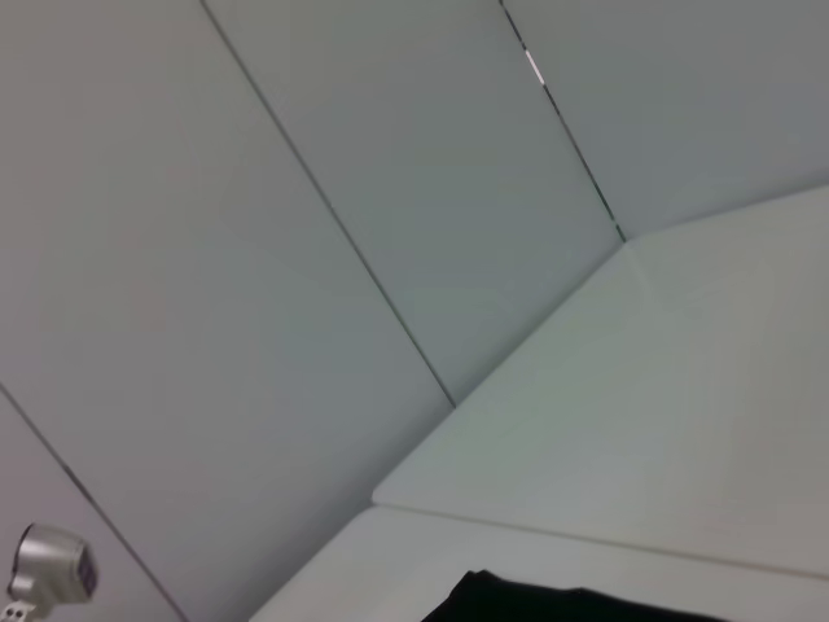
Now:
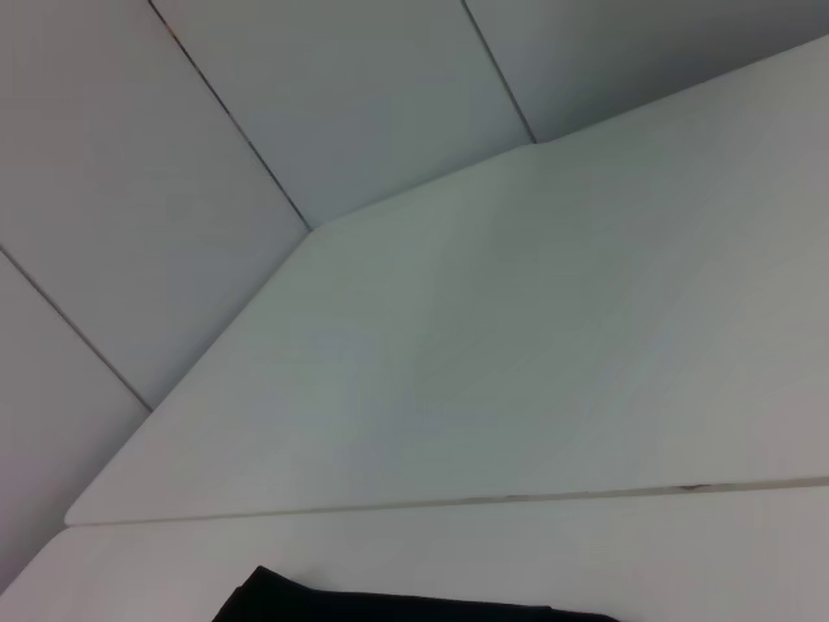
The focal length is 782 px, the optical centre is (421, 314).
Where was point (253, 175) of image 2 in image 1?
[573, 181]
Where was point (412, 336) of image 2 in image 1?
[765, 371]
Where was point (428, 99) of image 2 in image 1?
[789, 107]
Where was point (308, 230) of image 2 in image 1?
[622, 241]
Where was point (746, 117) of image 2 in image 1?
out of view
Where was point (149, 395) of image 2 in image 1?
[454, 391]
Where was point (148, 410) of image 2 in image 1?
[452, 405]
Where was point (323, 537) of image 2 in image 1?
[664, 582]
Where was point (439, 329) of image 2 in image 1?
[803, 369]
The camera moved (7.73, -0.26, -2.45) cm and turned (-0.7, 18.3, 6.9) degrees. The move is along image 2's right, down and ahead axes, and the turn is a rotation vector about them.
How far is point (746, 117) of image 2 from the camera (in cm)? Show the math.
Match in image 1: out of view, so can't triangulate
Depth ~ 72.7 cm
